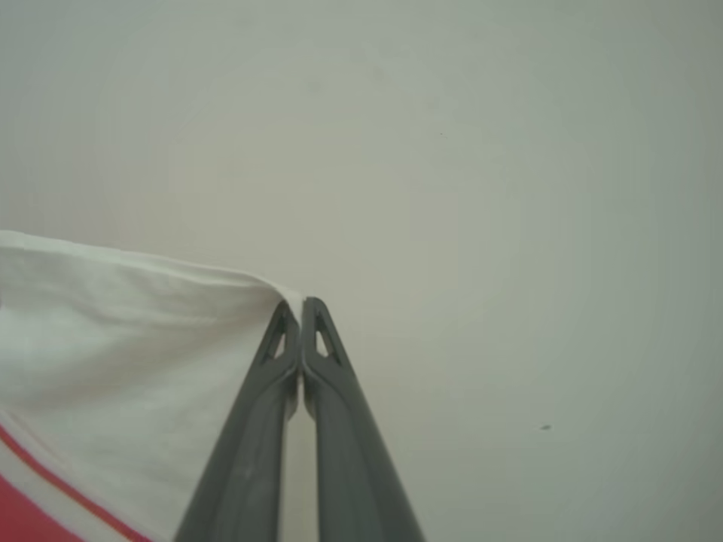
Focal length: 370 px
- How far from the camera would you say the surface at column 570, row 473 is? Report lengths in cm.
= 35.8
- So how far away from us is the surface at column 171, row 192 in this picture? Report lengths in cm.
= 30.7
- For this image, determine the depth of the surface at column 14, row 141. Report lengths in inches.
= 11.6
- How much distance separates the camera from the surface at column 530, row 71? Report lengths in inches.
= 12.0
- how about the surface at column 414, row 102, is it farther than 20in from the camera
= No
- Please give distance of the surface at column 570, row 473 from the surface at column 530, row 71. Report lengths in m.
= 0.356
